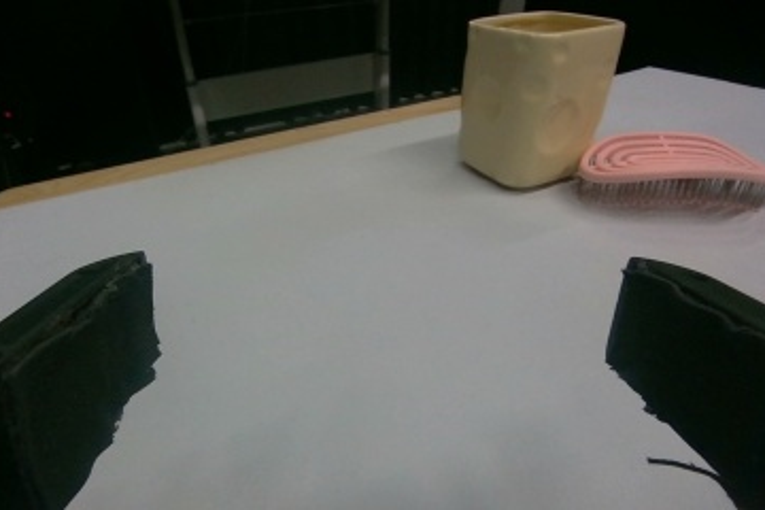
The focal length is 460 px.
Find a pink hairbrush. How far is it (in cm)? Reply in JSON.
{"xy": [674, 171], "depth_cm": 29.2}
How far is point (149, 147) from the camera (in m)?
1.61
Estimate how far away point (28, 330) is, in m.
0.06
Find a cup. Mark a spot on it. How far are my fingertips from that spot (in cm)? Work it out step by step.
Where the fingertips would meet: at (377, 286), depth ≈ 11.4 cm
Cup: at (542, 54), depth ≈ 28.9 cm
Ahead = object depth − fingertip depth = 28.9 − 11.4 = 17.5 cm
Right of the fingertips ≈ 11.9 cm
Down from the fingertips ≈ -13.4 cm
Distance = √(ahead² + right² + down²) = √(17.5² + 11.9² + (-13.4)²) = 25.0 cm
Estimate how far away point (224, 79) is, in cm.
165.5
